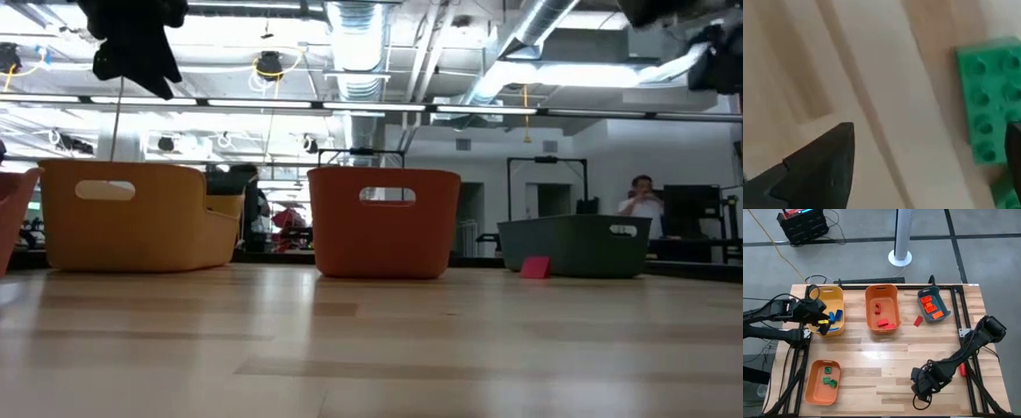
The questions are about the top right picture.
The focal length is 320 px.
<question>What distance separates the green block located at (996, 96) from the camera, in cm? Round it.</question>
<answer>16 cm or so.</answer>
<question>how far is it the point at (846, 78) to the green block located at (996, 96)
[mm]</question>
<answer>Just about 84 mm.</answer>
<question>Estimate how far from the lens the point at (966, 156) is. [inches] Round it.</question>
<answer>Estimated at 8 in.</answer>
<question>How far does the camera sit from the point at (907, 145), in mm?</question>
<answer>195 mm from the camera.</answer>
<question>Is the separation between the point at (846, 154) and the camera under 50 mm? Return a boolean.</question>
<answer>False</answer>
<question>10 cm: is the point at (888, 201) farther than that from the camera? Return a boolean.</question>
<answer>True</answer>
